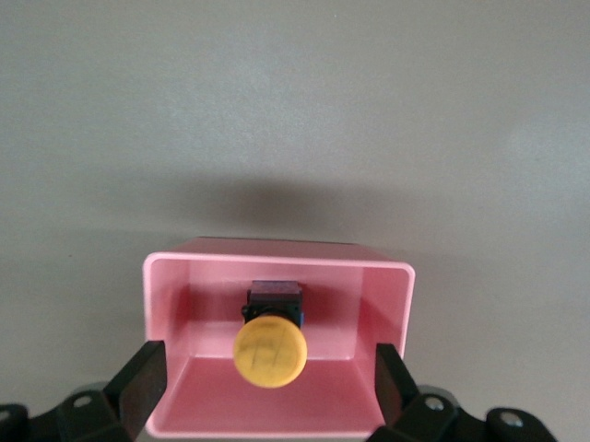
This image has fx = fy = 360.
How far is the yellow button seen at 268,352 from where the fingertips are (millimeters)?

22 mm

